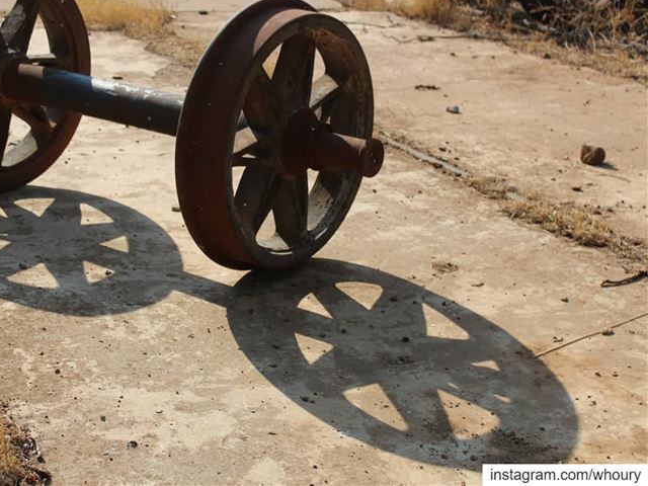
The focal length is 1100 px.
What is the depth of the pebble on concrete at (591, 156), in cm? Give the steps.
Endpoints: (579, 155), (605, 155)
Physical size ≈ 14.7 cm
Size in pixels = 605 - 579 = 26 px
Depth = focal length · physical size / size in pixels = 1100 · 14.7 / 26 = 621.9 cm
